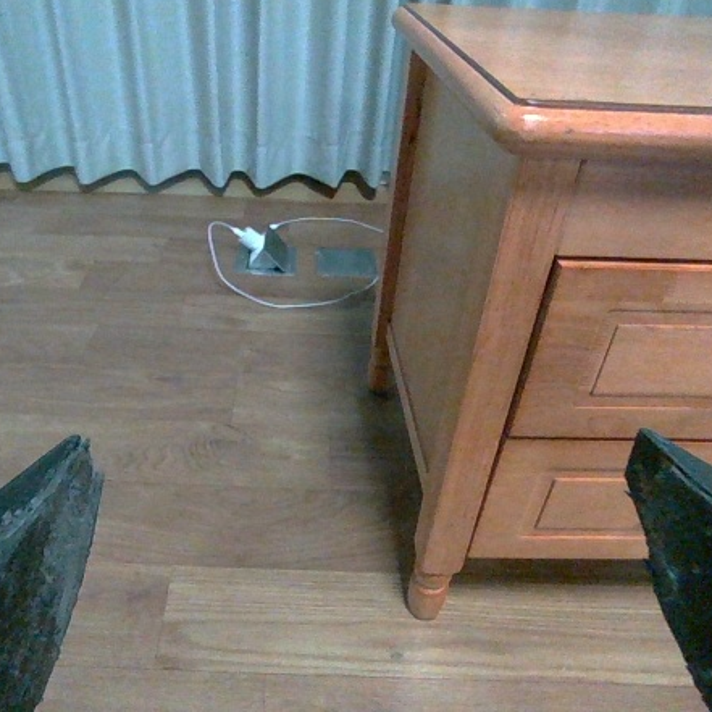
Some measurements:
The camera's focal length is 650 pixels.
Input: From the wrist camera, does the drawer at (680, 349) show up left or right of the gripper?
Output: Right
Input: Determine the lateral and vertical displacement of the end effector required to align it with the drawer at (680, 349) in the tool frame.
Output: 26 cm right and 16 cm down
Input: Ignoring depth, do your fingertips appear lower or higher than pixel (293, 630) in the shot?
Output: Higher
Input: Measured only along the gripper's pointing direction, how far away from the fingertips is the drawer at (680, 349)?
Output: 30 cm
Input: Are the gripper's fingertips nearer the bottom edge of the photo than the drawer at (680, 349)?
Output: Yes
